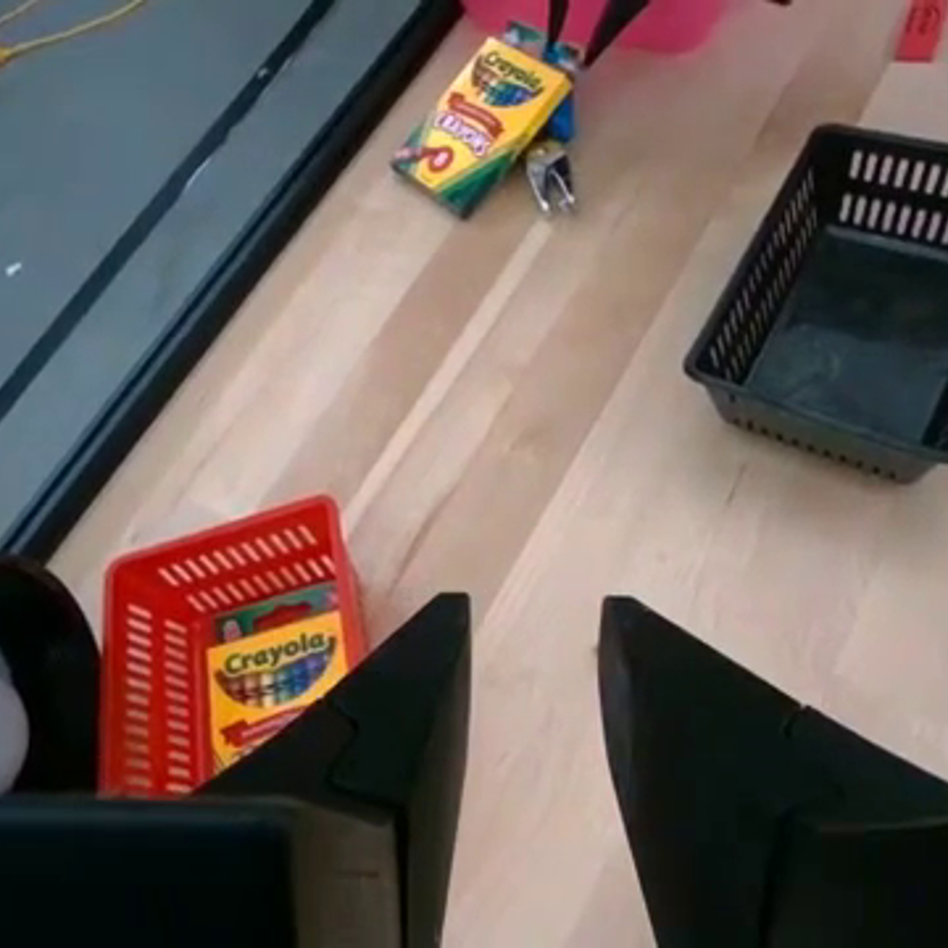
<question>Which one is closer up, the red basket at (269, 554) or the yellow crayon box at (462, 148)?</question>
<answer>the red basket</answer>
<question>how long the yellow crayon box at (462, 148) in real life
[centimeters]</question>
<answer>10.1 centimeters</answer>
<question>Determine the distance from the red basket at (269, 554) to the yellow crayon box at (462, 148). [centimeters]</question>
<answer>28.1 centimeters</answer>
